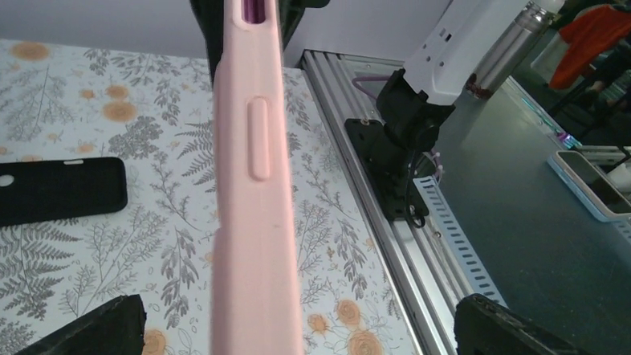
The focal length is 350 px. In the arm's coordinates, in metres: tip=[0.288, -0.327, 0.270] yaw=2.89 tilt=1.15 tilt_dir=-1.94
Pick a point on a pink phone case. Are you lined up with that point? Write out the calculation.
Pink phone case: pixel (256, 336)
Going straight down, the gripper lands: below the image
Error right in the image ≈ -0.017 m
Error up in the image ≈ -0.021 m (measured in the arm's xy plane; from this camera angle, the point appears above the landing spot)
Image right, in the arm's axes = (cos(yaw), sin(yaw)) = (cos(2.89), sin(2.89)) = (-0.969, 0.249)
Image up, in the arm's axes = (-sin(yaw), cos(yaw)) = (-0.249, -0.969)
Move = error right × image right + error up × image up = -0.017 × (-0.969, 0.249) + (-0.021) × (-0.249, -0.969) = (0.022, 0.016) m
Goal = tip + move = (0.288, -0.327) + (0.022, 0.016) = (0.310, -0.311) m
Distance to move = √(0.022² + 0.016²) = 0.027 m
Lined up (within 0.02 m)? 0.027 ≥ 0.02, so no
